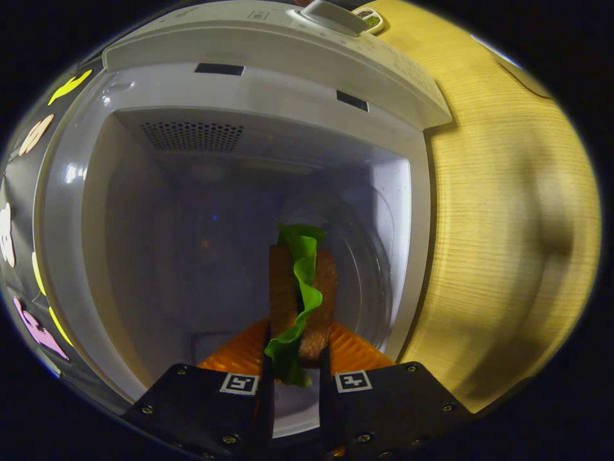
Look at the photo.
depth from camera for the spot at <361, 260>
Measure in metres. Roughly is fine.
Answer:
0.17 m
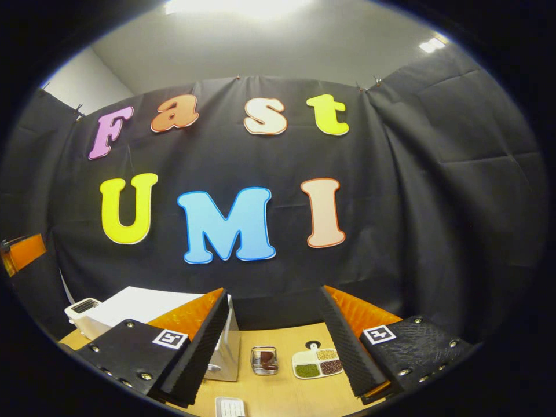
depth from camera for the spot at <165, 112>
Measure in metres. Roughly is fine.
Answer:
0.60 m
